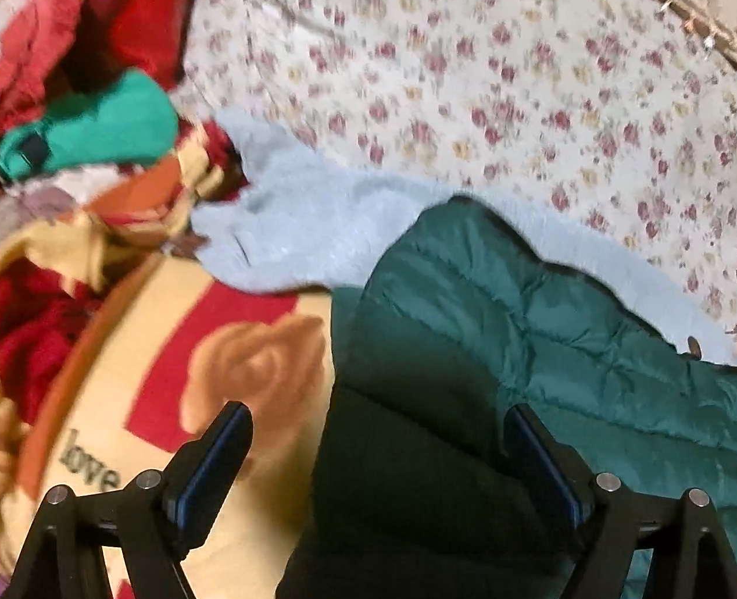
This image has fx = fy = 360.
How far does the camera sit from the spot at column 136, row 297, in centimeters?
Somewhere near 27.1 cm.
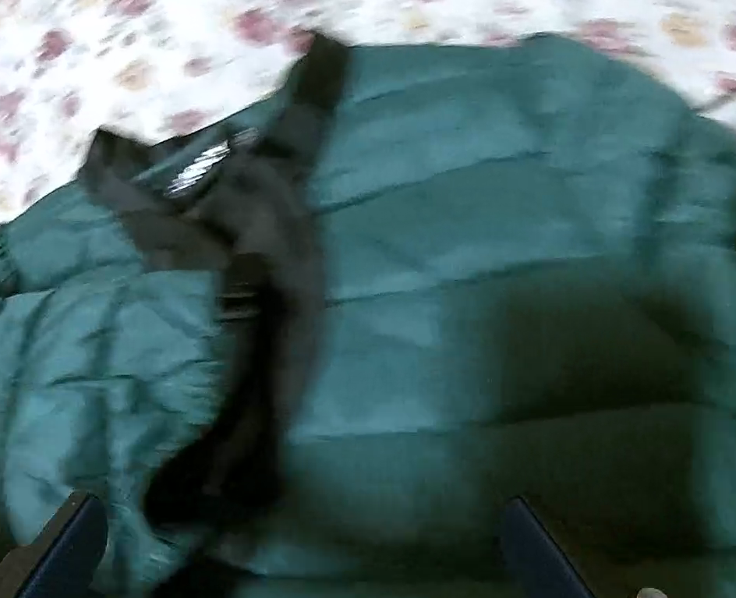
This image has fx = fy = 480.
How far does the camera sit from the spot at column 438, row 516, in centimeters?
Somewhere near 13.8 cm.
